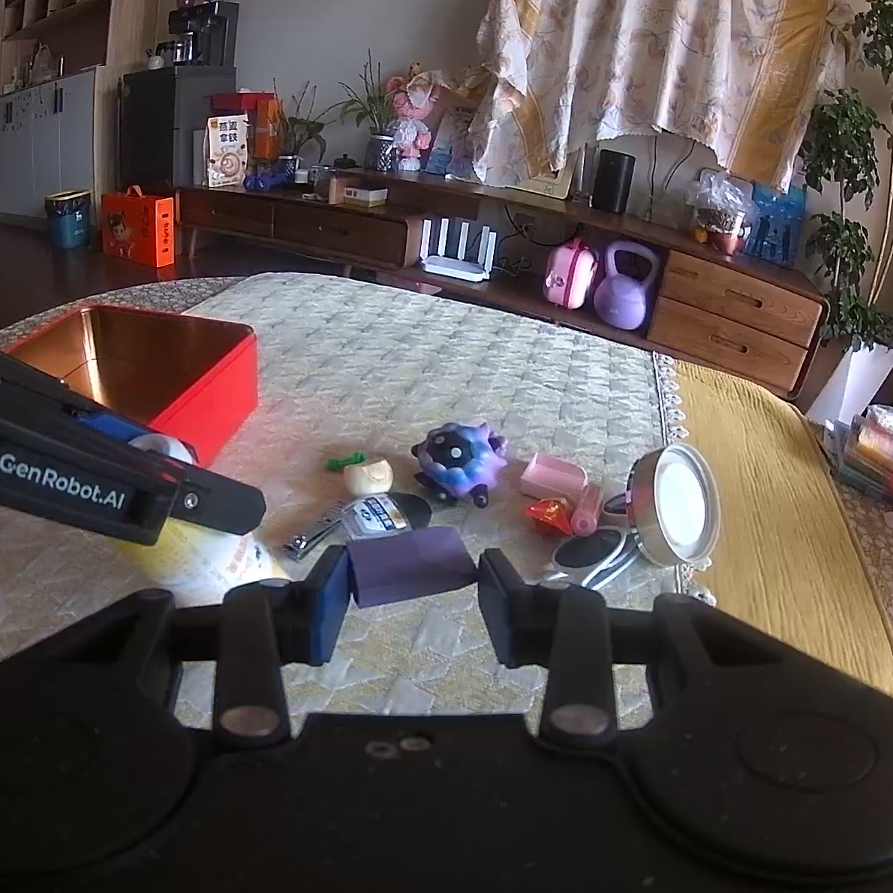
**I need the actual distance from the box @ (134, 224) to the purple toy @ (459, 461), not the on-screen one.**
approx 240.1cm

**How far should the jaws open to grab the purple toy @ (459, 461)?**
Looks like 5.3cm.

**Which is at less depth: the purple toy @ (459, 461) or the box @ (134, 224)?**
That would be the purple toy.

